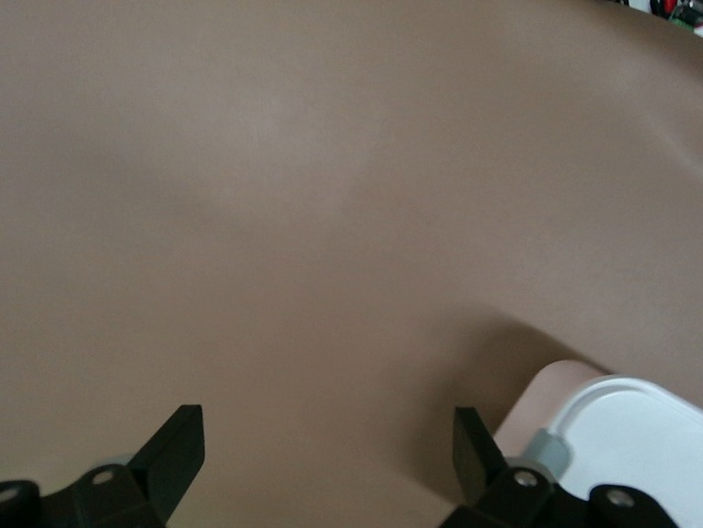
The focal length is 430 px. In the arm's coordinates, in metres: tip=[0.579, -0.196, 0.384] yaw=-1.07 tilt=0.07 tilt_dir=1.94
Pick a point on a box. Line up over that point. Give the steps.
Box: pixel (643, 424)
Where the gripper would land: (369, 293)
Offset right in the picture ≈ 0.258 m
Offset up in the picture ≈ -0.105 m
Picture right, in the arm's axes = (cos(yaw), sin(yaw)) = (cos(-1.07), sin(-1.07)) = (0.480, -0.877)
Picture up, in the arm's axes = (-sin(yaw), cos(yaw)) = (0.877, 0.480)
Move = offset right × picture right + offset up × picture up = 0.258 × (0.480, -0.877) + (-0.105) × (0.877, 0.480) = (0.032, -0.277) m
Goal = tip + move = (0.579, -0.196) + (0.032, -0.277) = (0.611, -0.473) m
Length of the move = √(0.032² + (-0.277)²) = 0.279 m
Lined up to begin with (within 0.02 m)? 0.279 ≥ 0.02, so no
